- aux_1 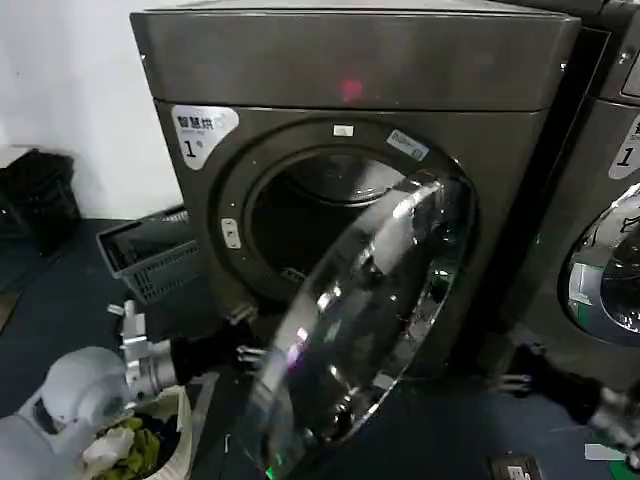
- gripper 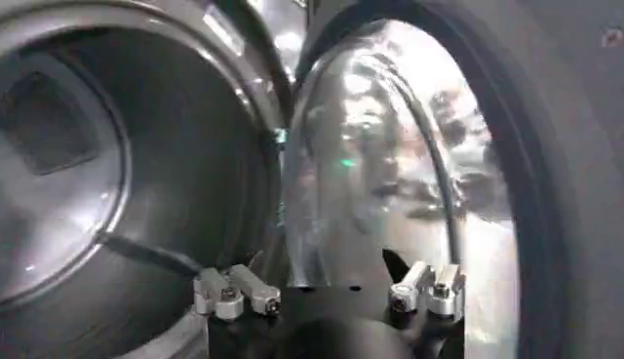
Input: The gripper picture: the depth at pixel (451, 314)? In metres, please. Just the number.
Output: 0.123
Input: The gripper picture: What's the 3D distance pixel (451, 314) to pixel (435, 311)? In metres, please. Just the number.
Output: 0.006
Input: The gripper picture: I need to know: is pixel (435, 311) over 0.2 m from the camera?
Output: No.
